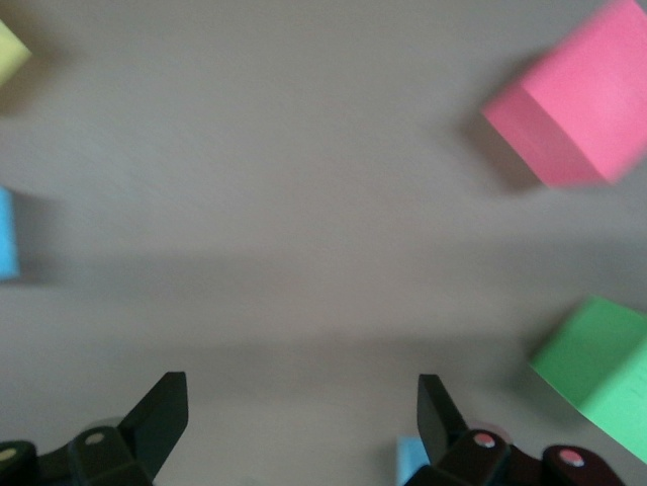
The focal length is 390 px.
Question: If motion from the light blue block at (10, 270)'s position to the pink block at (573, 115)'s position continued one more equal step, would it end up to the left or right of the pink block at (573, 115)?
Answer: right

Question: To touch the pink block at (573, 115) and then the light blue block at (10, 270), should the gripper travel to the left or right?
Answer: left

